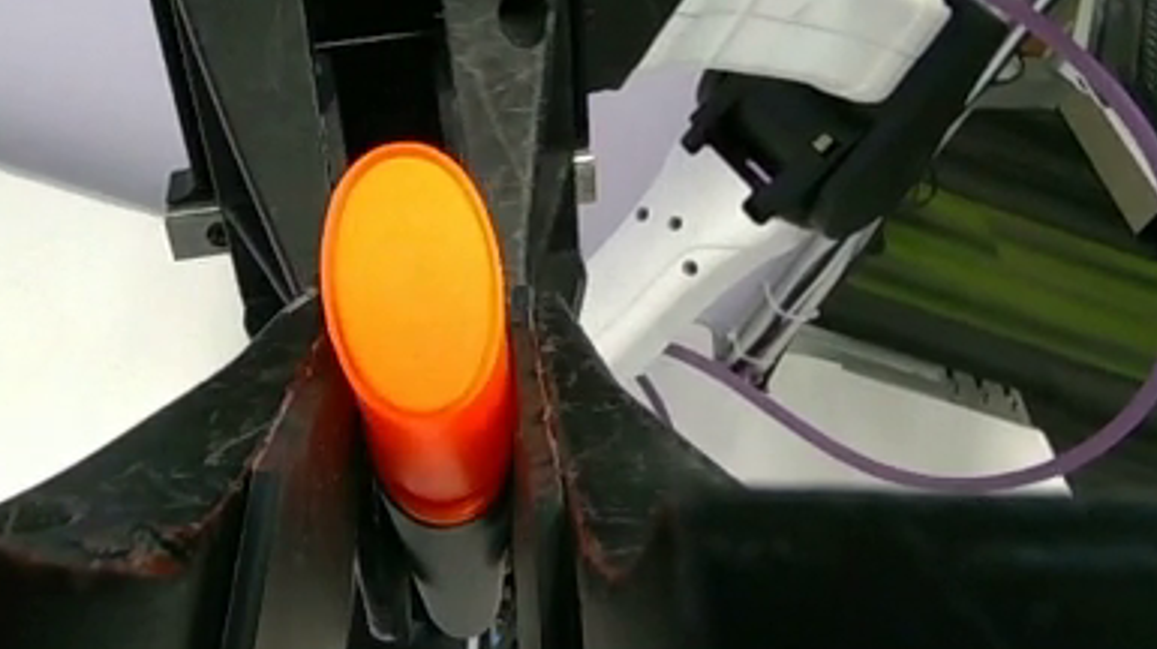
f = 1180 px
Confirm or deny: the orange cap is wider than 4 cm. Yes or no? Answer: no
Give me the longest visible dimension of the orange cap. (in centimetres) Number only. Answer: 4.1
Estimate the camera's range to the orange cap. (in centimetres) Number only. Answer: 11.5
